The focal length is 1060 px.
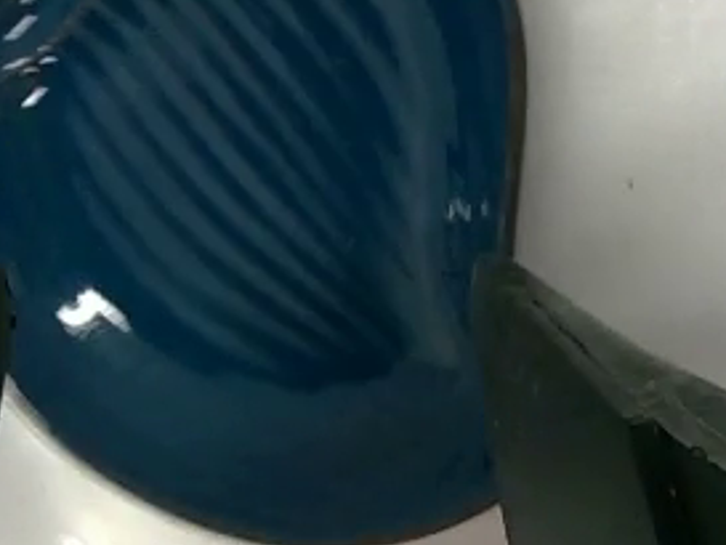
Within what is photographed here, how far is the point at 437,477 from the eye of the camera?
0.239 metres

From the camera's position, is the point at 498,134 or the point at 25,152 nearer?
the point at 498,134

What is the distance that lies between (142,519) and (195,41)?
14.8cm

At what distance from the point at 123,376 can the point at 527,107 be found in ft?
0.374

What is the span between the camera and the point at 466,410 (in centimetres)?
23.3

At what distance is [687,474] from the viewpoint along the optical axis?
8.1 cm

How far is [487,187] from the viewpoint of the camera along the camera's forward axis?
223 millimetres

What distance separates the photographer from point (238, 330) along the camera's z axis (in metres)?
0.242

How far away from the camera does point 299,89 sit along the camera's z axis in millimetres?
224

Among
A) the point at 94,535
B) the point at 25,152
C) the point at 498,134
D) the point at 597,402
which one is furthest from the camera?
the point at 94,535

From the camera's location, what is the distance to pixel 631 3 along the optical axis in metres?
0.223

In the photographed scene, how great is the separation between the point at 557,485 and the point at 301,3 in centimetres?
13.7

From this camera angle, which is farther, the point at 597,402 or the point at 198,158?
the point at 198,158

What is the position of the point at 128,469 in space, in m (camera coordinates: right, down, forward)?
(-0.057, 0.048, 0.260)

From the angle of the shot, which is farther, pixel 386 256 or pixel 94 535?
pixel 94 535

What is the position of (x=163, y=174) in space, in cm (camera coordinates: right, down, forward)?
(-4.6, -2.2, 23.7)

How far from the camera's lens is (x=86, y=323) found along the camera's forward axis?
252mm

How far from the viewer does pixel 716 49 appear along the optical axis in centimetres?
22.0

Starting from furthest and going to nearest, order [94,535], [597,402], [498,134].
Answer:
[94,535] → [498,134] → [597,402]

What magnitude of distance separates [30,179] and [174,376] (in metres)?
0.058

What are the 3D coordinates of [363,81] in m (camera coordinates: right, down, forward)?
(0.000, -0.041, 0.221)

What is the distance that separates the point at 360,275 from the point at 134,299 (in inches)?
2.20

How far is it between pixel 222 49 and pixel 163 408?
87 mm
